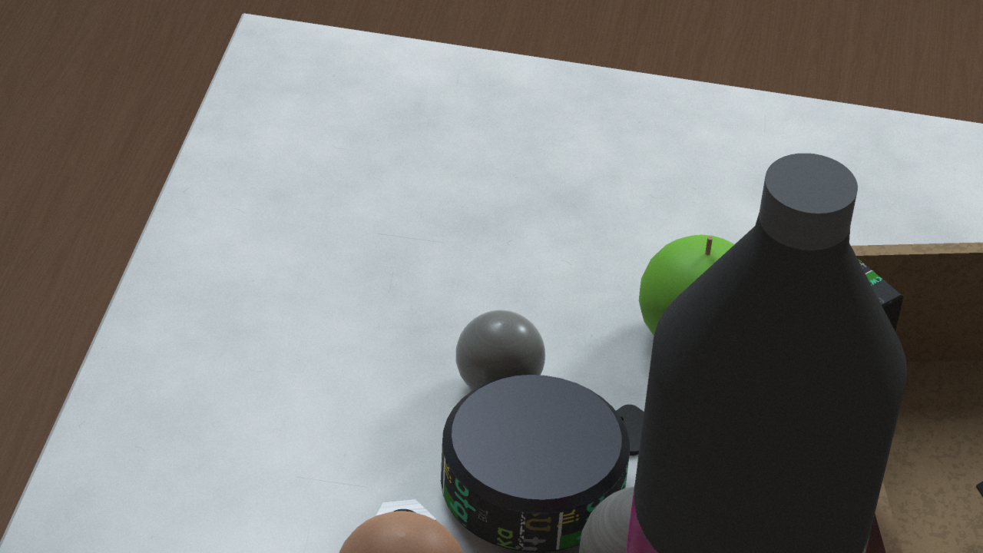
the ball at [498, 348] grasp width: 4.1 centimetres
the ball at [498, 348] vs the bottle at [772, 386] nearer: The bottle
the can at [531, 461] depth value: 101.0 centimetres
